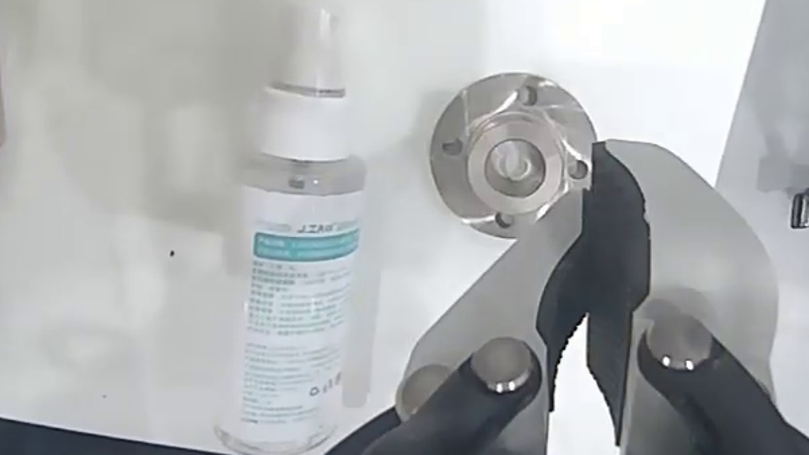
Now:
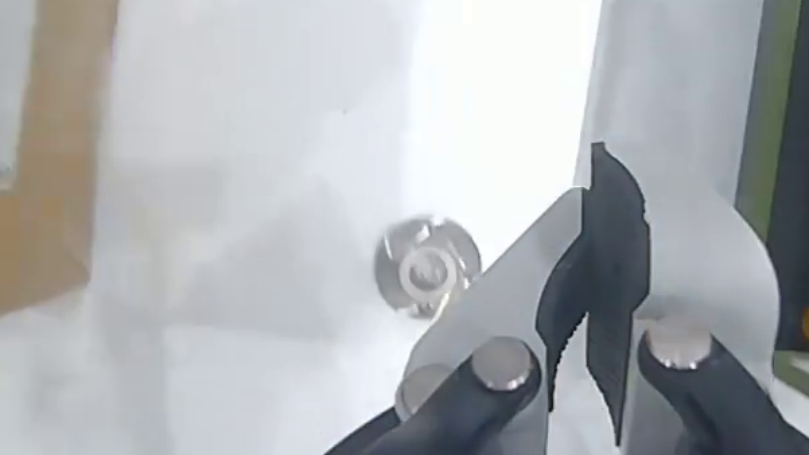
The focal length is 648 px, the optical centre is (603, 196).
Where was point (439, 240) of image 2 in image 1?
[534, 114]
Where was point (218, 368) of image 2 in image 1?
[202, 282]
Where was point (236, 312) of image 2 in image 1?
[223, 202]
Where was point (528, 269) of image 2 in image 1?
moved
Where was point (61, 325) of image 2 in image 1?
out of view
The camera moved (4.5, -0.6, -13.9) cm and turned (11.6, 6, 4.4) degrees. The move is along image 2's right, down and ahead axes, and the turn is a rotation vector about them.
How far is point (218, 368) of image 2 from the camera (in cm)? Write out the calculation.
In image 1: (202, 282)
Lens distortion: small
Without the rotation = (202, 282) rotated by (-11.6, -6, -4.4) degrees = (88, 472)
Parallax in x = 88 - 218 = -130 px
Pixels from centre = 88 - 603 = -515 px
Depth = (focal length * move right - pixels from centre * move ahead) / parallax = (648 * 4.5 - (-515) * (-13.9)) / (-130) = (2916 - 7158.5) / (-130) = -4242.5 / (-130) = 32.6 cm
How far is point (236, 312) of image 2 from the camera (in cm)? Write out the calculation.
In image 1: (223, 202)
Lens distortion: small
Without the rotation = (223, 202) rotated by (-11.6, -6, -4.4) degrees = (120, 376)
Parallax in x = 120 - 236 = -116 px
Pixels from centre = 120 - 603 = -483 px
Depth = (focal length * move right - pixels from centre * move ahead) / parallax = (648 * 4.5 - (-483) * (-13.9)) / (-116) = (2916 - 6713.7) / (-116) = -3797.7 / (-116) = 32.7 cm
